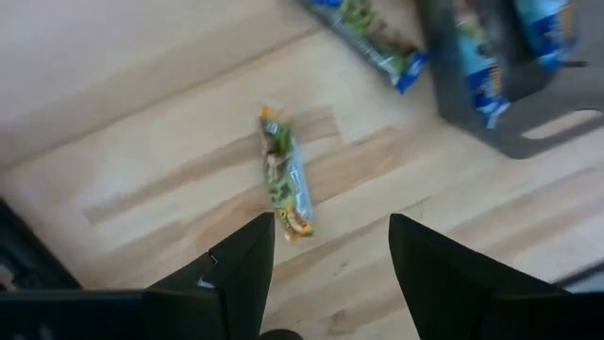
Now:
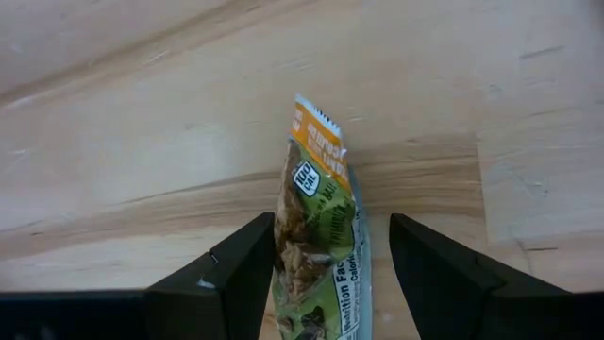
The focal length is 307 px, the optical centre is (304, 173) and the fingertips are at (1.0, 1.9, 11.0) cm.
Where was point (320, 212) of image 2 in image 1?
[279, 137]
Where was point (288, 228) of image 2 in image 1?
[268, 149]
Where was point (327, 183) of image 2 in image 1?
[280, 126]
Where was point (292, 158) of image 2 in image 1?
[263, 122]
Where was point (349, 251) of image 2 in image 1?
[293, 156]
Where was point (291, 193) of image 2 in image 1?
[267, 135]
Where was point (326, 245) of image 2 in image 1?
[283, 152]
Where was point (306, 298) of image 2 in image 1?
[280, 180]
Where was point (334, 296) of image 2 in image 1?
[291, 177]
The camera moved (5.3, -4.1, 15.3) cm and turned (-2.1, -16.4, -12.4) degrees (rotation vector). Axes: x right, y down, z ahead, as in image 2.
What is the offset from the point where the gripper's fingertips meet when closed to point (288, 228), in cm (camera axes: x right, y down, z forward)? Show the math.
In image 1: (268, 149)
Lens distortion: small
With the camera's turn undone = (268, 149) rotated by (2.1, 16.4, 12.4) degrees = (363, 140)
Parallax in y = 140 - 228 = -88 px
Pixels from centre = 140 - 173 = -33 px
Depth = (focal length * move down - pixels from centre * move ahead) / parallax = (307 * (-4.1) - (-33) * 15.3) / (-88) = (-1258.7 - (-504.9)) / (-88) = -753.8 / (-88) = 8.6 cm
Right of the camera = (x - centre x) * depth / focal length = (288 - 304) * 8.6 / 307 = -0.4 cm
Down from the camera = (y - centre y) * depth / focal length = (228 - 173) * 8.6 / 307 = 1.5 cm
Offset = (right, down, depth) - fingertips = (-0.4, 1.5, 8.6) - (1.0, 1.9, 11.0) = (-1.4, -0.4, -2.4) cm
Would the fingertips close on that exact spot? maybe
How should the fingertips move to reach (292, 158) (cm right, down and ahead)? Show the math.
In image 1: (263, 122)
Lens distortion: small
With the camera's turn undone = (263, 122) rotated by (2.1, 16.4, 12.4) degrees = (364, 112)
Parallax in x = 364 - 292 = 72 px
Pixels from centre = 364 - 304 = 60 px
Depth = (focal length * move right - pixels from centre * move ahead) / parallax = (307 * 5.3 - 60 * 15.3) / 72 = (1627.1 - 918) / 72 = 709.1 / 72 = 9.8 cm
Right of the camera = (x - centre x) * depth / focal length = (292 - 304) * 9.8 / 307 = -0.4 cm
Down from the camera = (y - centre y) * depth / focal length = (158 - 173) * 9.8 / 307 = -0.5 cm
Offset = (right, down, depth) - fingertips = (-0.4, -0.5, 9.8) - (1.0, 1.9, 11.0) = (-1.4, -2.4, -1.2) cm
Would the fingertips close on that exact spot? no
